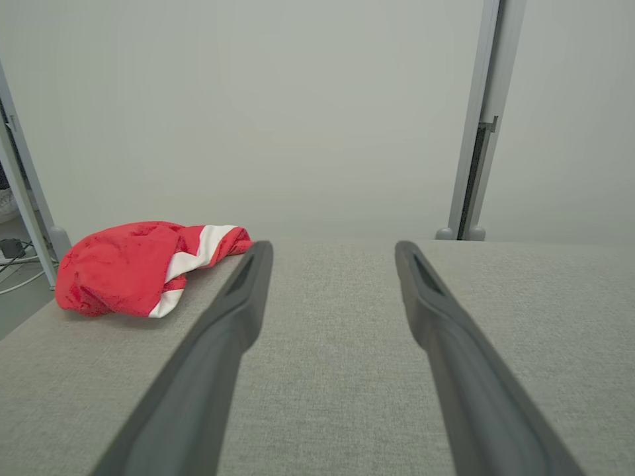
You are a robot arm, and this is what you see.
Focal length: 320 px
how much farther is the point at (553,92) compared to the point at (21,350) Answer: 0.332 metres
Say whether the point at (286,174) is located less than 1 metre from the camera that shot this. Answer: yes
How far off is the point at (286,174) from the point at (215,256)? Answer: 0.389 metres
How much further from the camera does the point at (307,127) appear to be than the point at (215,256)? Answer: 0.302 metres
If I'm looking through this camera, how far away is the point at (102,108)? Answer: 0.705 metres
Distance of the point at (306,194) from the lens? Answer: 0.755 metres
